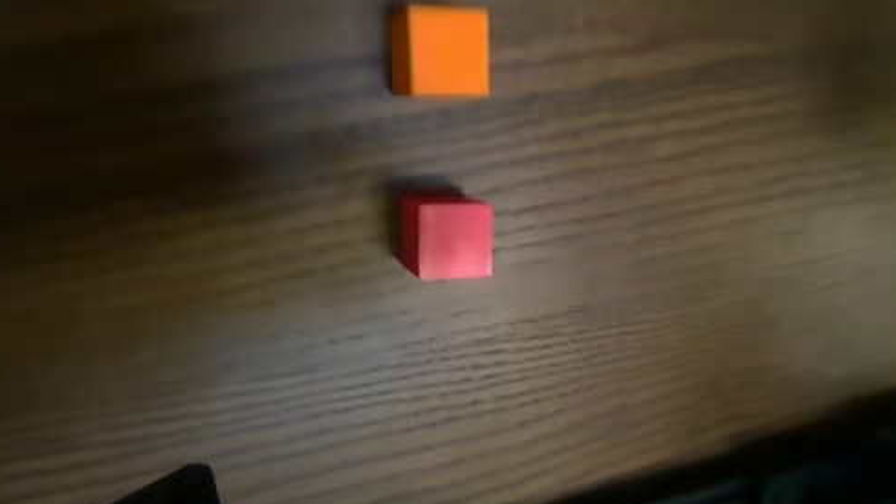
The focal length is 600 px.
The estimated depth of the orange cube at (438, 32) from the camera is 181 mm.
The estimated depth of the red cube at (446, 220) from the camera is 196 mm.
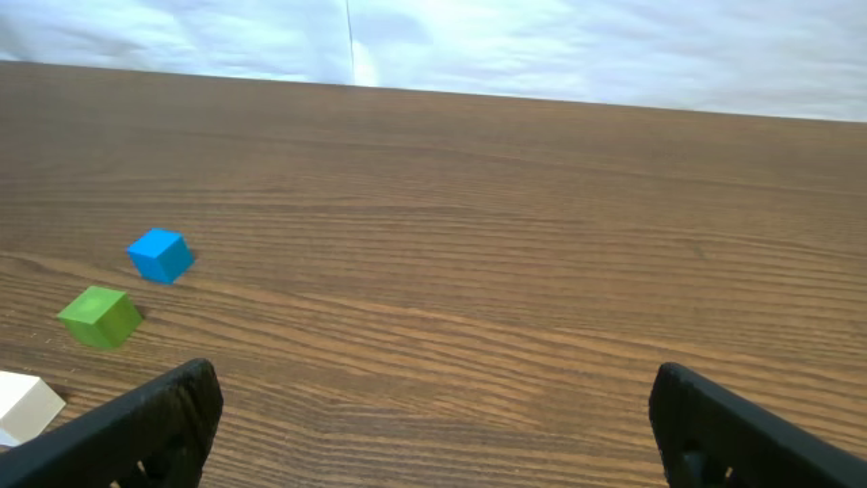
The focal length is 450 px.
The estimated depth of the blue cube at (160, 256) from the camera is 303 mm.
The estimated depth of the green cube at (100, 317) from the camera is 260 mm.
